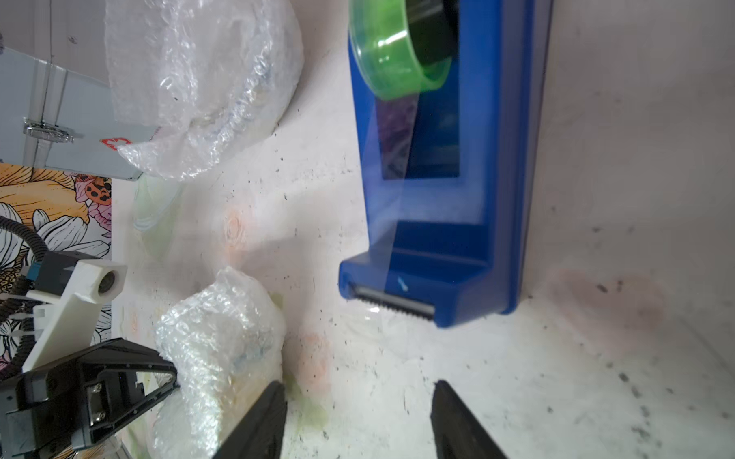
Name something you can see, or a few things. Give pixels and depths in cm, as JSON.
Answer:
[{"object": "blue tape dispenser", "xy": [451, 202], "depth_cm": 9.4}, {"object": "green tape roll", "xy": [390, 50], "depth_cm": 8.4}]

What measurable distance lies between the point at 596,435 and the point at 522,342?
38mm

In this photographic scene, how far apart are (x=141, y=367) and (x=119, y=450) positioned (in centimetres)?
51.3

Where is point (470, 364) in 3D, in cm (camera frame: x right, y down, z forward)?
(5.2, 6.3, 13.8)

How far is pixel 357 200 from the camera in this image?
0.593 ft

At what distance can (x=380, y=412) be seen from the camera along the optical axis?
16.9 cm

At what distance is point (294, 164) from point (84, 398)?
234 millimetres

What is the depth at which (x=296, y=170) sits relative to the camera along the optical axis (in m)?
0.218

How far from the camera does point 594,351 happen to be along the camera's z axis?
111 mm

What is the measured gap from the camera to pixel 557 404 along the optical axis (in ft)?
0.385

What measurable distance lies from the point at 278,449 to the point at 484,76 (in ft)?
0.403

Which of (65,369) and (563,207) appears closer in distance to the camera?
(563,207)

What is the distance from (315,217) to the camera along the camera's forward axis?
20.5 cm

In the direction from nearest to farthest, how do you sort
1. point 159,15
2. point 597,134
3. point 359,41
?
point 359,41 < point 597,134 < point 159,15

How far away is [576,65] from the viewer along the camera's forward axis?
11.6cm

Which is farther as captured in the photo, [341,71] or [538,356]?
[341,71]

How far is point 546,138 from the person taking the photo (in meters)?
0.121

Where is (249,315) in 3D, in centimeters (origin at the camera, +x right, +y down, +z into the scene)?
(-7.0, 4.7, 15.7)
